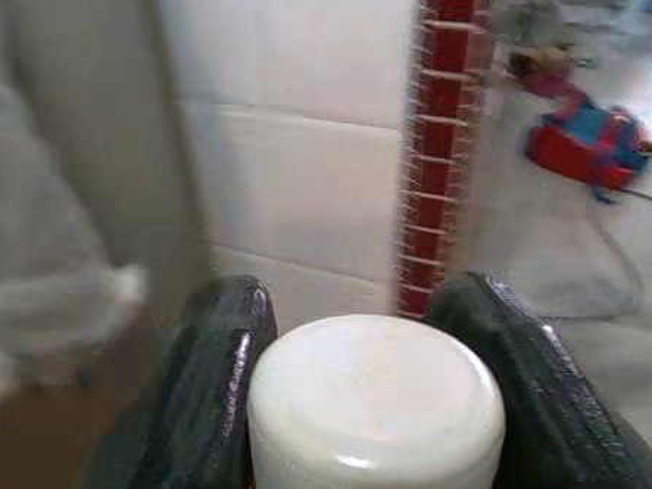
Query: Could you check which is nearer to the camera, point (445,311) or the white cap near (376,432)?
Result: white cap near (376,432)
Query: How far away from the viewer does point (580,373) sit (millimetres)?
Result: 69
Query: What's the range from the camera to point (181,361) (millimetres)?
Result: 67
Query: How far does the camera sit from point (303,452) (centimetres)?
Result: 5.9
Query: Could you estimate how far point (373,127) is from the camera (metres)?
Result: 0.660
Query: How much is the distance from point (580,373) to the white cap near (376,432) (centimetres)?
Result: 2.6
